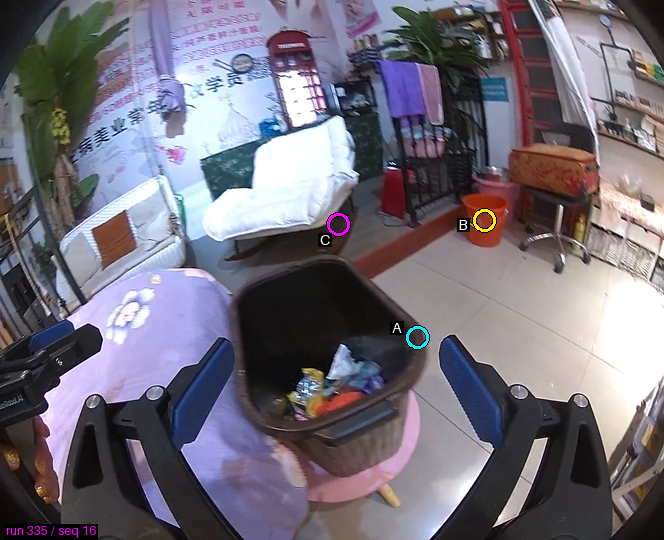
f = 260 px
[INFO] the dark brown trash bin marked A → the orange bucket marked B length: 52.5 in
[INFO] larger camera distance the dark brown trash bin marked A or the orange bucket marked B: the orange bucket
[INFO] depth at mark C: 61.6 in
